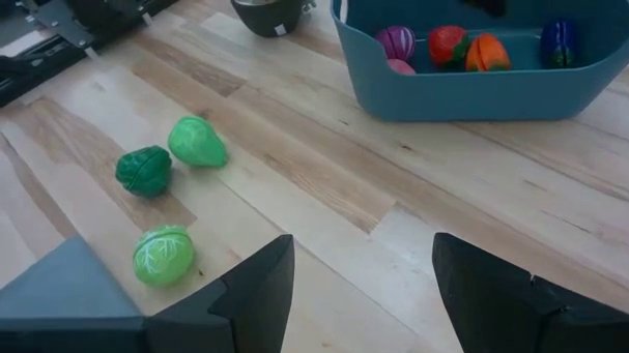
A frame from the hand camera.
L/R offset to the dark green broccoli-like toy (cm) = 19.9 left
